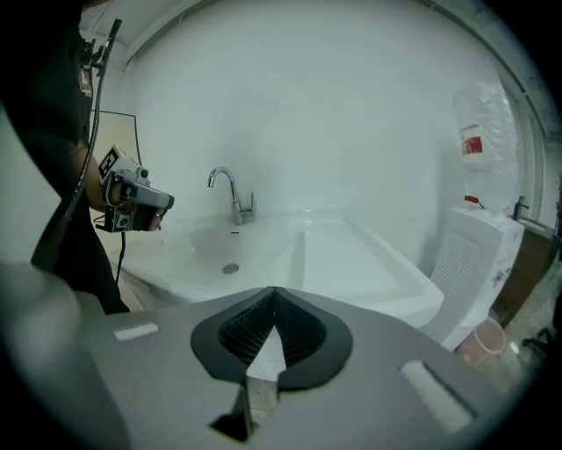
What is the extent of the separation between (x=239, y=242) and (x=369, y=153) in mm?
682

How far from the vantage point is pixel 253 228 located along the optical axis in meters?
0.604

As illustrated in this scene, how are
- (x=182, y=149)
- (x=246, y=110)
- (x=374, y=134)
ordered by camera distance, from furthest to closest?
(x=182, y=149), (x=246, y=110), (x=374, y=134)

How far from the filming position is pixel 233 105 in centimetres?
52.5

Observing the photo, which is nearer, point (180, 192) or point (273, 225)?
point (273, 225)

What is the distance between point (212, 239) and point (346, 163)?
687 mm

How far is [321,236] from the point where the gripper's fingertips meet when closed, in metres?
0.423

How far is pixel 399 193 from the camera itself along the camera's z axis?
0.492m

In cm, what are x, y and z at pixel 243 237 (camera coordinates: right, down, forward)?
(-14.4, 6.7, 54.9)

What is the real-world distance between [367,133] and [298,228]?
1.738 feet

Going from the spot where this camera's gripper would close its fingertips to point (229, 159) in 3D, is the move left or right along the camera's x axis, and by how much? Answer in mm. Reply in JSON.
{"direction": "left", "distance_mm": 234}

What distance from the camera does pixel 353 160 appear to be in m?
0.504

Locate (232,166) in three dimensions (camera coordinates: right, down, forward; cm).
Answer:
(-22.7, -27.8, 62.0)

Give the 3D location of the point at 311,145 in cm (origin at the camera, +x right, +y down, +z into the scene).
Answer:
(14.6, -33.3, 52.4)

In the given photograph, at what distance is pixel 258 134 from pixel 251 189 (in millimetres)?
262

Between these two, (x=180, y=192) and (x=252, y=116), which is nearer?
(x=252, y=116)

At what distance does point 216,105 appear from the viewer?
53.8 centimetres

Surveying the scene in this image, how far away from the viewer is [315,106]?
18.39 inches

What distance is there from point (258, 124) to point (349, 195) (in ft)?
1.740

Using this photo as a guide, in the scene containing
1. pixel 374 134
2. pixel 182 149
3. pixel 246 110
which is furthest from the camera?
pixel 182 149

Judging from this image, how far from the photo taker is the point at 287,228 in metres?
0.569

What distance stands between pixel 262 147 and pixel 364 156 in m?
0.464

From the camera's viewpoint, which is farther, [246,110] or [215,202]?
[215,202]

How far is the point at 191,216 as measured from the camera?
758 millimetres

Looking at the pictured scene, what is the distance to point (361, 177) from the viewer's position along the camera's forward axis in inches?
20.36

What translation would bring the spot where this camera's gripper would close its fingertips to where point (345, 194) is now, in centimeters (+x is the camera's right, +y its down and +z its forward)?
(31.1, -17.5, 44.6)
